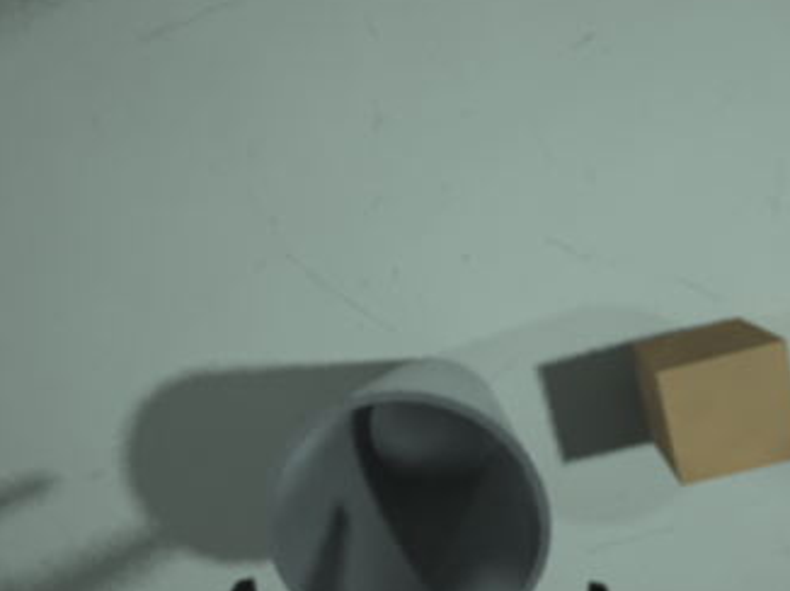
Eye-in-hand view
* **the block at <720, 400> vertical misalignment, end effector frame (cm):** 0.2 up
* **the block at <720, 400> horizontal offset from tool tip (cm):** 9.8 to the right
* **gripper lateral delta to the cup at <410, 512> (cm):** 1.2 to the left
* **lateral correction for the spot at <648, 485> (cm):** 8.9 to the right
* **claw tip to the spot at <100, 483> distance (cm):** 20.9
